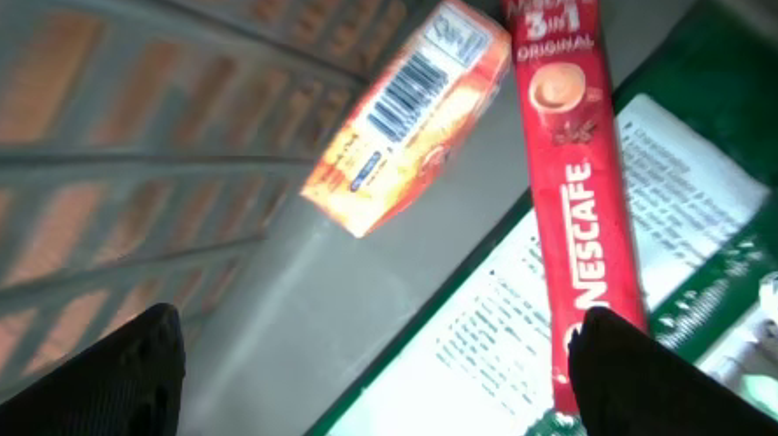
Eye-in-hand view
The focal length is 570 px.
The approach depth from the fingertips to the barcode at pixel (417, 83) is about 0.09 metres.
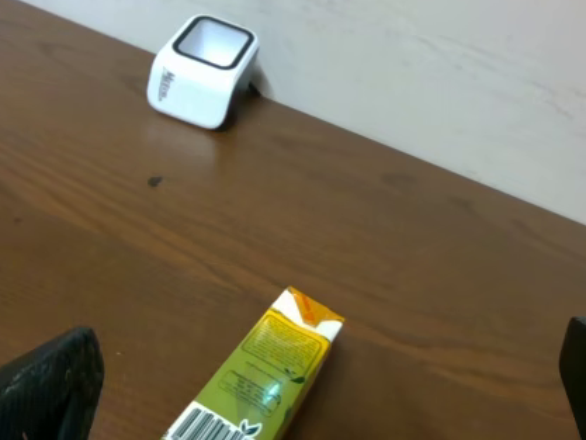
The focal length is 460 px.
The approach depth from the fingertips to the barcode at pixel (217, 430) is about 0.06 metres.
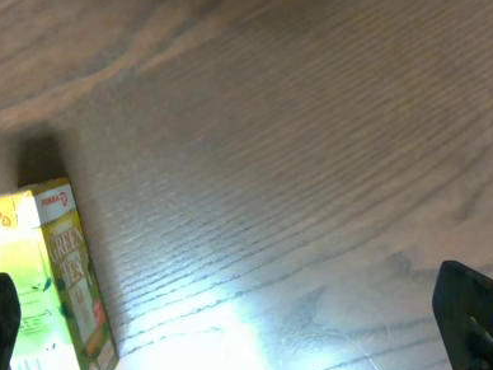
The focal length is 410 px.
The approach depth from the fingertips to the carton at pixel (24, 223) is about 0.11 metres.
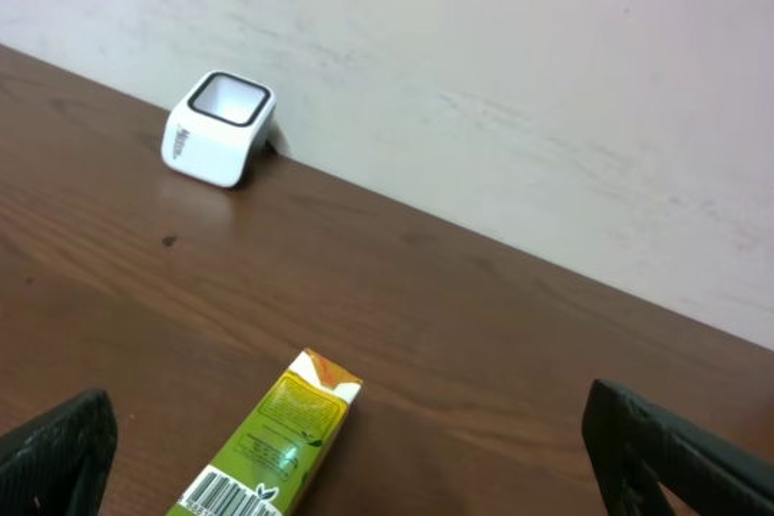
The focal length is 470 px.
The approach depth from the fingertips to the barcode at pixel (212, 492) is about 0.05 metres.
